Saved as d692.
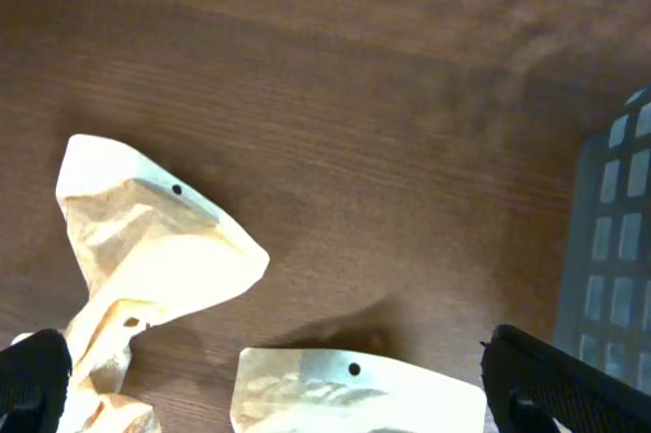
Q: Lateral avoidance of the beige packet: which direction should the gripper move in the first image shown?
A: right
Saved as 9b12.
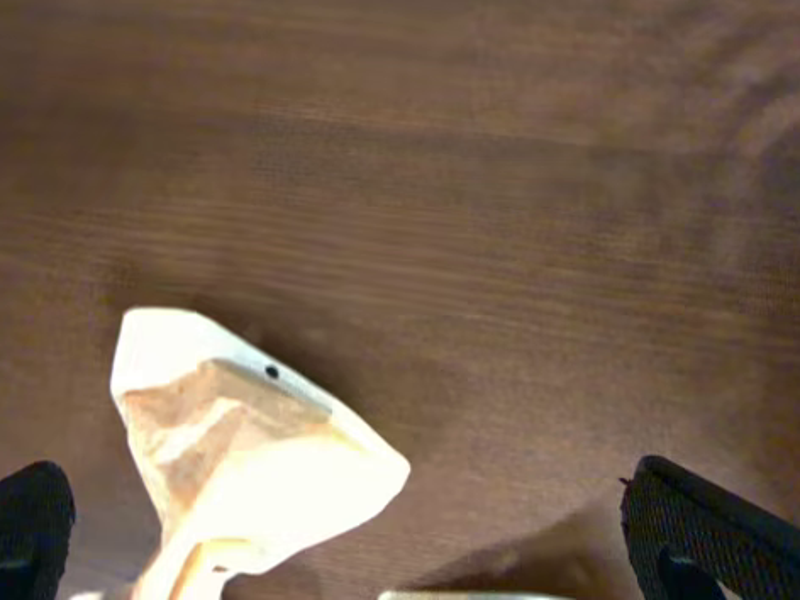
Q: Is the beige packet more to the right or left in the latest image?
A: left
